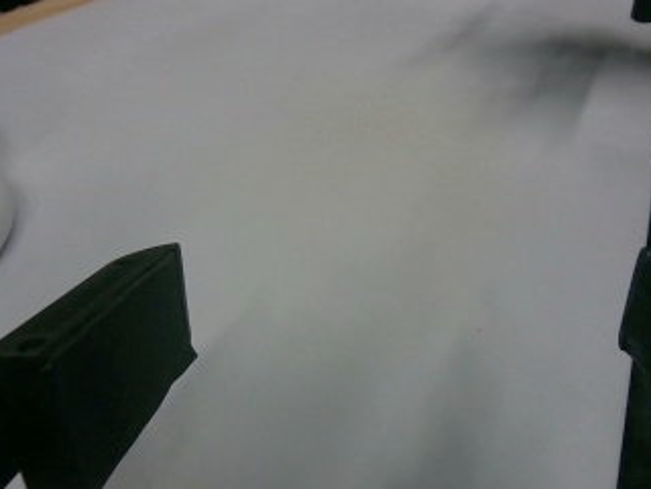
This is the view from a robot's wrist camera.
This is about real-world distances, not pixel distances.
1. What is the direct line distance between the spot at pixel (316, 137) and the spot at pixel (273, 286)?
12.0 centimetres
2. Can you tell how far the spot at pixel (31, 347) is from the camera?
6.2 centimetres
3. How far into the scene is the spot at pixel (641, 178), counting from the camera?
25.4 centimetres
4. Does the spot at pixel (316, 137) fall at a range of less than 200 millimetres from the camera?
no
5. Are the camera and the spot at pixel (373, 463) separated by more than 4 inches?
yes
